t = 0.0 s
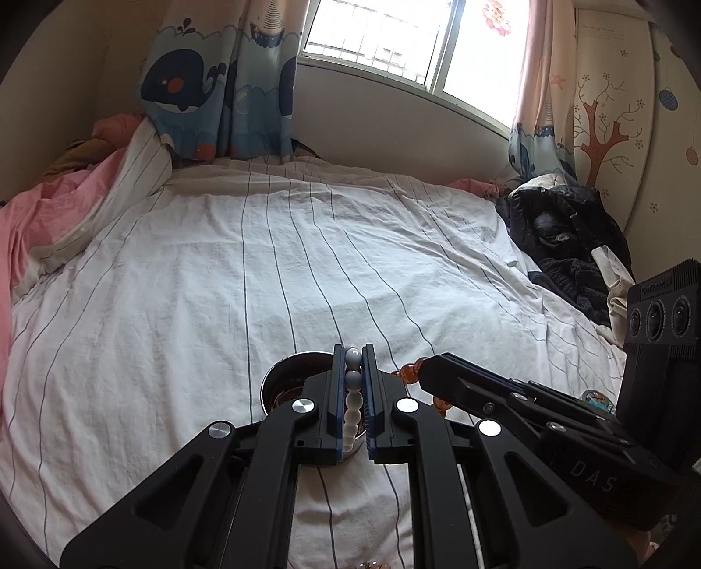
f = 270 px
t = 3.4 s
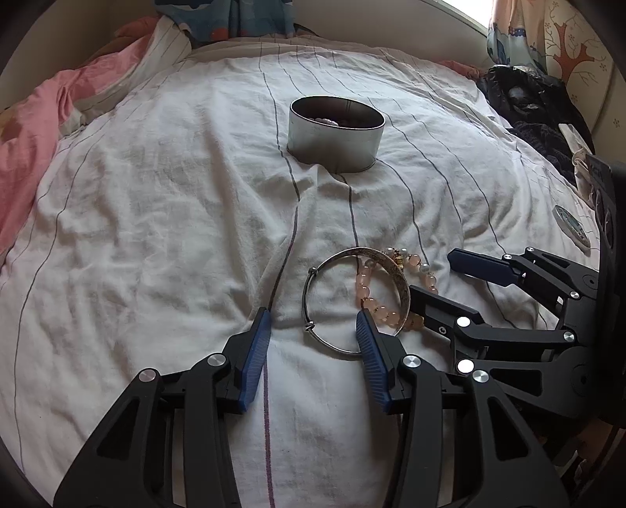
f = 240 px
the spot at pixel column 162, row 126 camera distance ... 205mm
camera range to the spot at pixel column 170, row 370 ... 86mm
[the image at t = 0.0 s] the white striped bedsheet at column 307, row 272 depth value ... 432mm
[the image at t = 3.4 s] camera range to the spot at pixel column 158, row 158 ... 173mm
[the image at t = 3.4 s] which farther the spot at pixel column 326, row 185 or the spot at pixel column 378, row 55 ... The spot at pixel column 378, row 55
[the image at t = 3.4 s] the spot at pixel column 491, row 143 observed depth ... 338mm
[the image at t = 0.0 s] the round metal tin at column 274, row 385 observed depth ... 219mm
